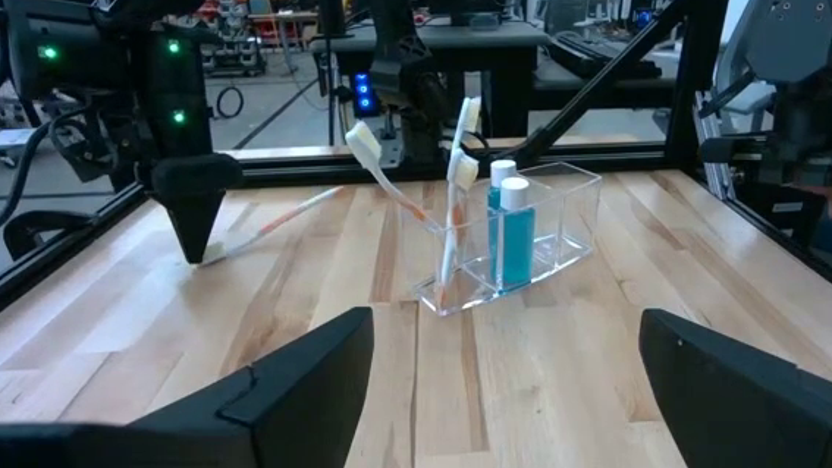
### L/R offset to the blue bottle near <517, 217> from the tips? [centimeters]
Right by 3.2 centimeters.

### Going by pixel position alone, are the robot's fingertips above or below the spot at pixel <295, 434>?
Above.

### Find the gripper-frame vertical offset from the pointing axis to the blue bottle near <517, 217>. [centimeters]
Down by 5.8 centimeters.

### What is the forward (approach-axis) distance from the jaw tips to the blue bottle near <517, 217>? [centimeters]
~27.8 centimeters.

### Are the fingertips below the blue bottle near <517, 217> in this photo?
Yes.

